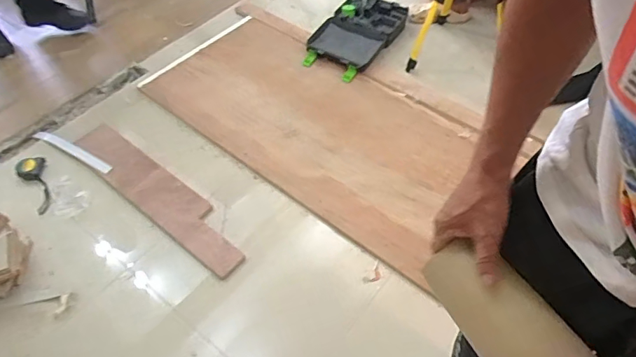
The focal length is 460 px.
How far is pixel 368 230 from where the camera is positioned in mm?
1349

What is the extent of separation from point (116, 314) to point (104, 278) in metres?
0.112

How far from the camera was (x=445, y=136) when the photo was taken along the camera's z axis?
154.6 centimetres

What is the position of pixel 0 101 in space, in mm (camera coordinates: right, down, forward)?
(-1121, -271, 1630)

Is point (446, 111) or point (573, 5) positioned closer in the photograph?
point (573, 5)

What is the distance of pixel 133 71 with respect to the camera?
5.789ft

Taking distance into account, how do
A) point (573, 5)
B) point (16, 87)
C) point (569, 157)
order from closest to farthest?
point (573, 5), point (569, 157), point (16, 87)

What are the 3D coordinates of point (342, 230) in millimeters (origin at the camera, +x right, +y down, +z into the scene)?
(71, 153, 1359)

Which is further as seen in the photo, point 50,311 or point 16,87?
point 16,87

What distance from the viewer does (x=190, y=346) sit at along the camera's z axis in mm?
1152

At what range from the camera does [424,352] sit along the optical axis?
3.654 feet

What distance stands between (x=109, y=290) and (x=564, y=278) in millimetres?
1119

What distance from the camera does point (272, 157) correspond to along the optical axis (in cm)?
152.7

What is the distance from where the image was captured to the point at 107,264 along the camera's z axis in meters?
1.268

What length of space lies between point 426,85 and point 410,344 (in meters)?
0.974

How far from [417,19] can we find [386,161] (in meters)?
0.745

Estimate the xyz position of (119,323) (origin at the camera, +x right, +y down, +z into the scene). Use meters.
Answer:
(-0.507, 0.371, 1.180)

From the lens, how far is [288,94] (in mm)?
1694

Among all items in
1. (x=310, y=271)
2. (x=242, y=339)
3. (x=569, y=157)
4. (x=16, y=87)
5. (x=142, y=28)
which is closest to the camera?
(x=569, y=157)

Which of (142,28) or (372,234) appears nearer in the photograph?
(372,234)

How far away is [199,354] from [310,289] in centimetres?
32.7

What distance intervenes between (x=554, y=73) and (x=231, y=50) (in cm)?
157.9

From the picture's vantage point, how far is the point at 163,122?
1.602 metres
